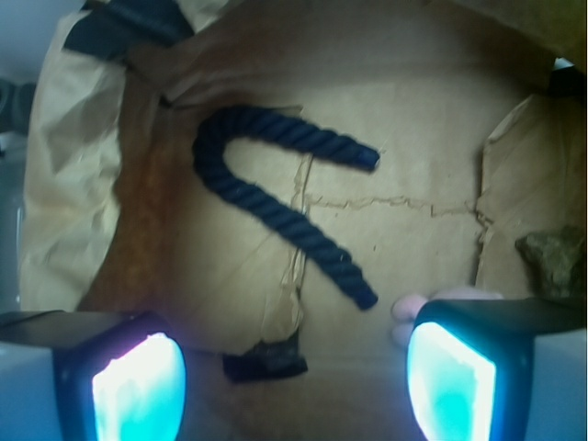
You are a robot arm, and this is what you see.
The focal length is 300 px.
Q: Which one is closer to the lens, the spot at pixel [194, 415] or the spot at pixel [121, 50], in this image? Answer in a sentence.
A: Out of the spot at pixel [194, 415] and the spot at pixel [121, 50], closest to the camera is the spot at pixel [121, 50].
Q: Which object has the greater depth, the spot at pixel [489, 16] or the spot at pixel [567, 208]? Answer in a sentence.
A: Of the spot at pixel [489, 16] and the spot at pixel [567, 208], the one with the larger depth is the spot at pixel [567, 208].
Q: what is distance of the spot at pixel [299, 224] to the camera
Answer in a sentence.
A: The camera depth at the spot at pixel [299, 224] is 171 mm.
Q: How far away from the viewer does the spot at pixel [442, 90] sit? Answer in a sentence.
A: Judging by eye, the spot at pixel [442, 90] is 176 mm from the camera.
